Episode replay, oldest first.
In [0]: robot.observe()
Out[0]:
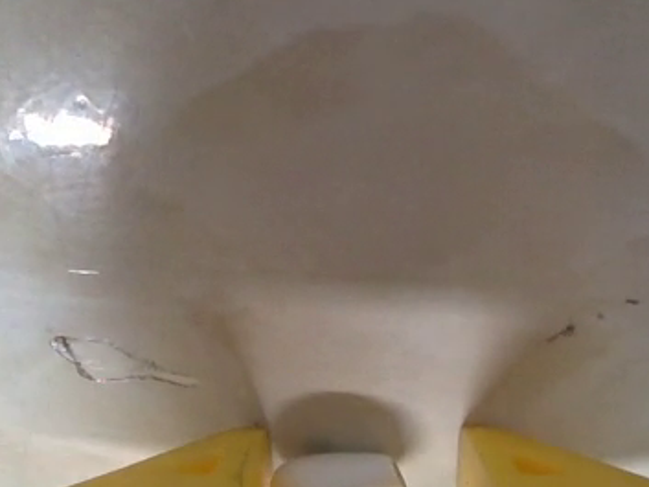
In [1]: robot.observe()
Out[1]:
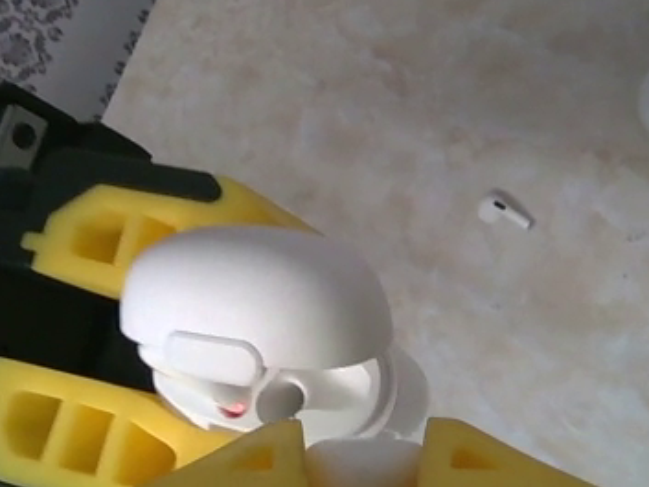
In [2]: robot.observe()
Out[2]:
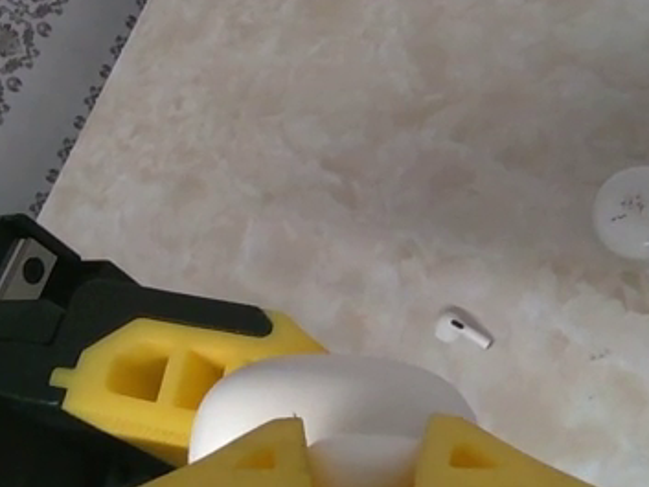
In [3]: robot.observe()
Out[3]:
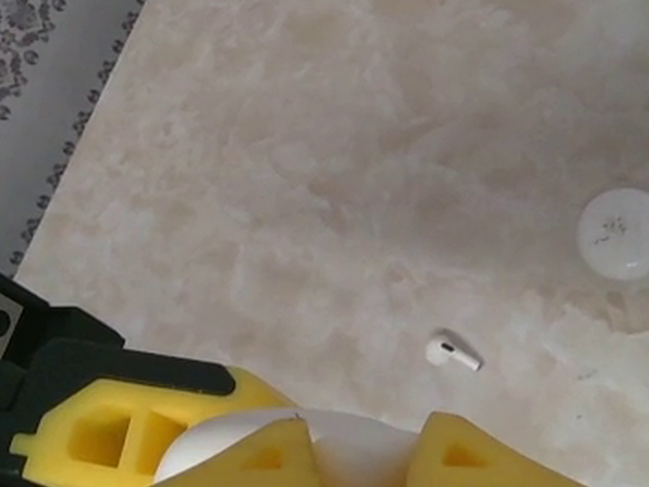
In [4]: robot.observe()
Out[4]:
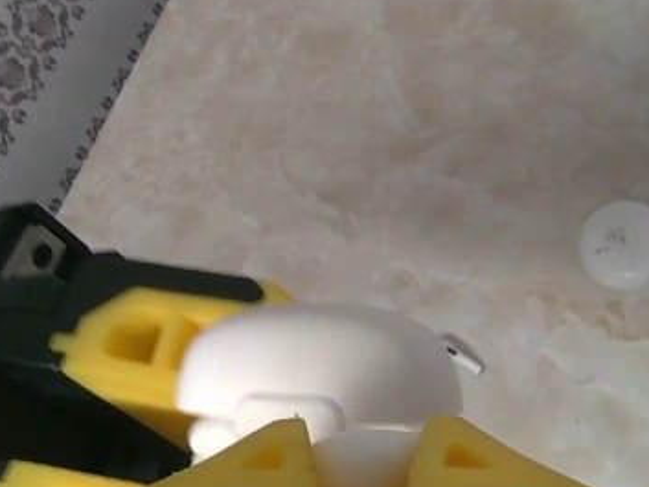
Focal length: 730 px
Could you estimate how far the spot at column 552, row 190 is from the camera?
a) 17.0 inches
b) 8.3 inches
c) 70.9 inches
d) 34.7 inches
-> a)
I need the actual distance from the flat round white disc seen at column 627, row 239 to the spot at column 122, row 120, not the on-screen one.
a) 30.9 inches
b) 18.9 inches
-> b)
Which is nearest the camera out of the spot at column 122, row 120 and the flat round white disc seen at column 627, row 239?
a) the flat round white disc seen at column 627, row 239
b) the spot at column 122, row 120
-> a)
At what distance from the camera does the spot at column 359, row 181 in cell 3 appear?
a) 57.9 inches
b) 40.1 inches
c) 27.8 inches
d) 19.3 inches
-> d)
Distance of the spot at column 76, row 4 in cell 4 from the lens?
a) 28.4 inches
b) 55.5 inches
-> a)
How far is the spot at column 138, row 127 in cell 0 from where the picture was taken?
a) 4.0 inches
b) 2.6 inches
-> b)
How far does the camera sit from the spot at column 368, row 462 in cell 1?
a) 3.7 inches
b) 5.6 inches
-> a)
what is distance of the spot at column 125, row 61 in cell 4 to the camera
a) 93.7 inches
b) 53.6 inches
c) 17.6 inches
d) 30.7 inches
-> d)
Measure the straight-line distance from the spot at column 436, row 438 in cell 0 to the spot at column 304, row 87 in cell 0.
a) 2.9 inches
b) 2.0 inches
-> b)
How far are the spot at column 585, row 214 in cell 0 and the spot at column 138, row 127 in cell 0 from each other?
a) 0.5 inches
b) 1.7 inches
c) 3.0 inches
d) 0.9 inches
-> b)
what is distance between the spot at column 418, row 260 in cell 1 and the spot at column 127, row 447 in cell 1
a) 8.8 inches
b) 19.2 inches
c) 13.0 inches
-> c)
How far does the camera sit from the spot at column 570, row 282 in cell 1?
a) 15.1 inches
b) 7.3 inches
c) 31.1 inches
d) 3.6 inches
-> a)
